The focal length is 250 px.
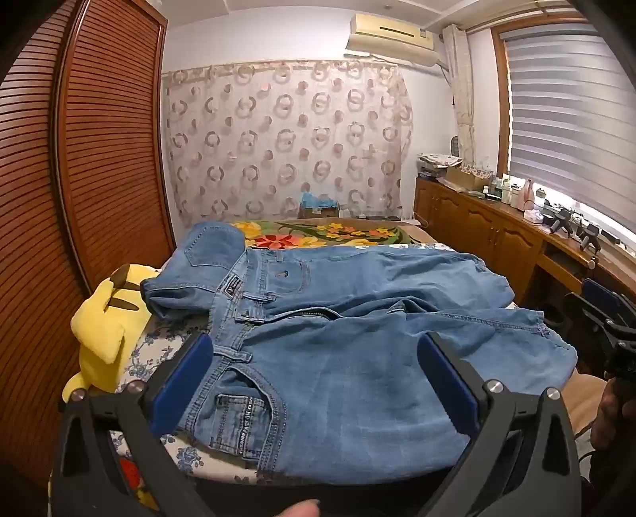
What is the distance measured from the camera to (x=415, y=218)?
237.4 centimetres

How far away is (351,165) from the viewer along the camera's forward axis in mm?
2092

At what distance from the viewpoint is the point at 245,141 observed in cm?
187.6

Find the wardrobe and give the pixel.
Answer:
(98, 159)

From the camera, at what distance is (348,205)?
2255 mm

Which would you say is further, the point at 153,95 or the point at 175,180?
the point at 175,180

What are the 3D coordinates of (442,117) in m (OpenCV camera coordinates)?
(1.308, -1.501, 1.937)

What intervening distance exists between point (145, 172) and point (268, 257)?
94.3cm

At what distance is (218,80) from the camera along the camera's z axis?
156.4 cm

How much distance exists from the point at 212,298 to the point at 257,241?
1015mm

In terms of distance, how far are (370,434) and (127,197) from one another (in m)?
1.132

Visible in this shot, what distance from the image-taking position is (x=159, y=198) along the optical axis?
108.9 cm

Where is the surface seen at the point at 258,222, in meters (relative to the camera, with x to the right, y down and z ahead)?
(-0.362, -0.262, 1.509)

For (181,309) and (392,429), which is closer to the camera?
(392,429)

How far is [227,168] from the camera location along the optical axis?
1957mm

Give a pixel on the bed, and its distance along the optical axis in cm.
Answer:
(159, 338), 30.3 cm

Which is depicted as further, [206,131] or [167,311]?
[206,131]

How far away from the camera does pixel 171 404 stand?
0.062 m

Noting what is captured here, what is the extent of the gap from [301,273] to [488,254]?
151.2cm
